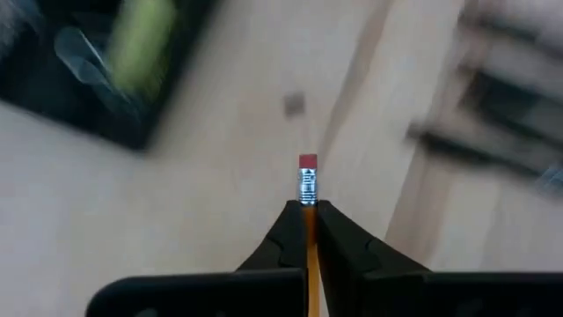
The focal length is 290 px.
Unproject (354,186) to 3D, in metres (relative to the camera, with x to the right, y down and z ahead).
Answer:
(0.037, 0.013, 0.148)

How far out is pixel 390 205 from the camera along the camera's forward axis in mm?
146

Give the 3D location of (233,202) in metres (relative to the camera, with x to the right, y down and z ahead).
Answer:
(-0.026, 0.021, 0.148)

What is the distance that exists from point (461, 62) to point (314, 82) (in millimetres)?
83

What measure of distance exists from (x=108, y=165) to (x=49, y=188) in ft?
0.111

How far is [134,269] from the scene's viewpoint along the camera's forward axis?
14.4 centimetres

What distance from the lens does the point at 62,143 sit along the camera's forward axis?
0.156 m

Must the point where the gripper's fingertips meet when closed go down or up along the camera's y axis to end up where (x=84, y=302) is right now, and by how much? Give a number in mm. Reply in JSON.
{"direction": "down", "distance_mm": 52}

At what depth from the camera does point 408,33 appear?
161 mm

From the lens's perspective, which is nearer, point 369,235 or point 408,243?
point 369,235

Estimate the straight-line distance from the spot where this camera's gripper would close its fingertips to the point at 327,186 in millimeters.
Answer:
42

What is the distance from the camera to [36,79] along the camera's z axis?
14.1cm

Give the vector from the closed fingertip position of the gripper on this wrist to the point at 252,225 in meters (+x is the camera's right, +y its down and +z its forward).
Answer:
(-0.026, 0.014, 0.037)

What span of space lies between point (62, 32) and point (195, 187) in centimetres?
10.2

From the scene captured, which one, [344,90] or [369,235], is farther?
[344,90]

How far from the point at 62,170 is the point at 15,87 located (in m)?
0.045

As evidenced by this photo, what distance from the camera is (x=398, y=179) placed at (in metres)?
0.148

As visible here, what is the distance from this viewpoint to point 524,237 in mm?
142

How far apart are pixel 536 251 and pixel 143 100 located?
0.709 ft

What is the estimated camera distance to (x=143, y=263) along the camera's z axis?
0.474 feet

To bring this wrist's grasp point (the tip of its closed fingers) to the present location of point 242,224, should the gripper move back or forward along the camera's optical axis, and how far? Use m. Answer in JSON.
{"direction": "forward", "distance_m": 0.037}

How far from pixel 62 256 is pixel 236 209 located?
9.3 centimetres

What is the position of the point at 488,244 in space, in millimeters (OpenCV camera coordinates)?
(103, 42, 142)

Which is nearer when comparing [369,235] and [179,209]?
[369,235]

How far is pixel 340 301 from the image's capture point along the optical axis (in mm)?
72
